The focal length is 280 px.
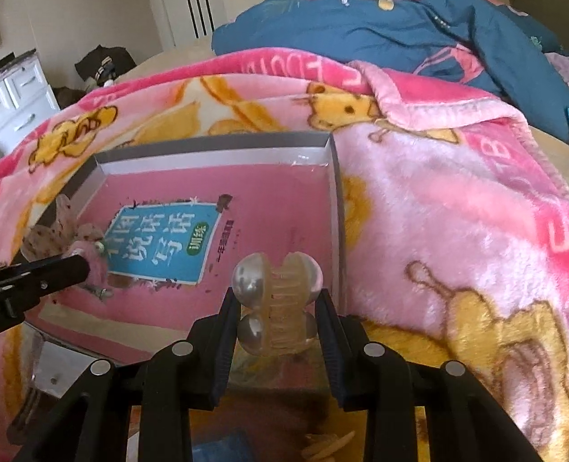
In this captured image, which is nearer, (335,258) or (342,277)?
(342,277)

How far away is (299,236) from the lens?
0.710 feet

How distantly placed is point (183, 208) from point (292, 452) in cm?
21.9

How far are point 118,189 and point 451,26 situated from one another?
58.7 cm

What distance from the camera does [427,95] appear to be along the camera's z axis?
1.046ft

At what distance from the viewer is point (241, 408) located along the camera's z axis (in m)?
0.14

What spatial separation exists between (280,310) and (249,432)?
90mm

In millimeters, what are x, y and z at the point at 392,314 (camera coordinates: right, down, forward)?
(71, 54, 165)

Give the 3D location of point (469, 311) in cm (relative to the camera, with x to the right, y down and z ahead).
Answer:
(12.7, 5.5, 15.3)

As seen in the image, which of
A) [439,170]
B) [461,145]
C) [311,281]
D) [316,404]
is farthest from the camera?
[461,145]

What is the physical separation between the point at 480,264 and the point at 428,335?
3.03 inches

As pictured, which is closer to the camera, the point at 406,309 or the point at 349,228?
the point at 406,309

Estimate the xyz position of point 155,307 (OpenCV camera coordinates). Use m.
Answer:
(-0.095, 0.057, 0.183)

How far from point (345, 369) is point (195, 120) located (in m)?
0.40

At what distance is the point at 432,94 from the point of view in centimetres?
31.8

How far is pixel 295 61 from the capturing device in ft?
1.23

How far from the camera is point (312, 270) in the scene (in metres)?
0.10

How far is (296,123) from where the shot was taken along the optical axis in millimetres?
333

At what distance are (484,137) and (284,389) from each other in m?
0.38

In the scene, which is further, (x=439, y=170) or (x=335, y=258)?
(x=439, y=170)

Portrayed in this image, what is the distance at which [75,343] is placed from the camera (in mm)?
157

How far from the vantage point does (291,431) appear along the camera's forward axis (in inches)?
4.97

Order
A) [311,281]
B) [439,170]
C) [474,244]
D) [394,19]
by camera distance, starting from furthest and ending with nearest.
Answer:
1. [394,19]
2. [439,170]
3. [474,244]
4. [311,281]
